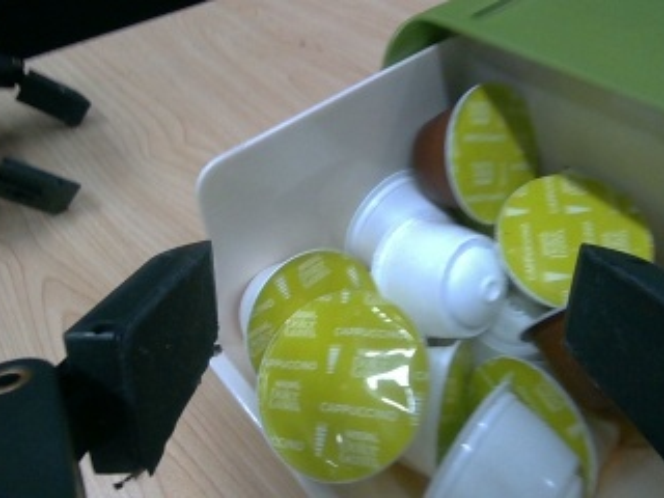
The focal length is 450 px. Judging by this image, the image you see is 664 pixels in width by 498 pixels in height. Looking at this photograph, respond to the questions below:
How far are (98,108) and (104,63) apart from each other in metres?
0.07

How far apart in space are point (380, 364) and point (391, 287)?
4.4 cm

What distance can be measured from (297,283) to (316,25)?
0.37 metres

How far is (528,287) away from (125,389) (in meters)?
0.14

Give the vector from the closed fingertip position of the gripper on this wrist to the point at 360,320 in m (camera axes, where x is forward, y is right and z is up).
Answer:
(0.020, -0.004, -0.014)

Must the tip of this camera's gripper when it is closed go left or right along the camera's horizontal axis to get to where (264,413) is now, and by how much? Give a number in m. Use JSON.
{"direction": "left", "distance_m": 0.032}

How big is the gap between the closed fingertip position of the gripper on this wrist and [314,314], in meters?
0.03

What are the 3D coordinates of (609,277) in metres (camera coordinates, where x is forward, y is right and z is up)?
(0.079, 0.050, -0.005)

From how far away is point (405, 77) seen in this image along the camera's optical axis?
161 mm

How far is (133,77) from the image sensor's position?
38.0 centimetres

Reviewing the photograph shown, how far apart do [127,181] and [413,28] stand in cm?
21.6

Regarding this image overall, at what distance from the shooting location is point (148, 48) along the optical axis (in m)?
0.41

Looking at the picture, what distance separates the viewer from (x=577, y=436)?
5.40 inches

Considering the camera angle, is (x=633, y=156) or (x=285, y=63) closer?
(x=633, y=156)

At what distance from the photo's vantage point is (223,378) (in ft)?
0.48

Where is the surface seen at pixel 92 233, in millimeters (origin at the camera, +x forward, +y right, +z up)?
(265, -139, 9)

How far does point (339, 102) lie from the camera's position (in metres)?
0.15

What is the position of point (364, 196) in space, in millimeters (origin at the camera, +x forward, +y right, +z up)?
(186, 13, 22)

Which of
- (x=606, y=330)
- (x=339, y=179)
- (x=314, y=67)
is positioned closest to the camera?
(x=606, y=330)

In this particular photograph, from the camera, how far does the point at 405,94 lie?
0.545 ft

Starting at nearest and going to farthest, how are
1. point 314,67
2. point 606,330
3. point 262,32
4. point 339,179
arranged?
1. point 606,330
2. point 339,179
3. point 314,67
4. point 262,32

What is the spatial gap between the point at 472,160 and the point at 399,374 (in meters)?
0.08

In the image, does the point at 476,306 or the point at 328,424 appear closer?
the point at 328,424

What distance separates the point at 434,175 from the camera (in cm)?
16.9

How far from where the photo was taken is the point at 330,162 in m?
0.16

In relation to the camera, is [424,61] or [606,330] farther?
[424,61]

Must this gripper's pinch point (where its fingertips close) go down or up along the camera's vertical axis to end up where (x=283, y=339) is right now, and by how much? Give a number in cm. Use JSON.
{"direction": "down", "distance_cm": 2.1}
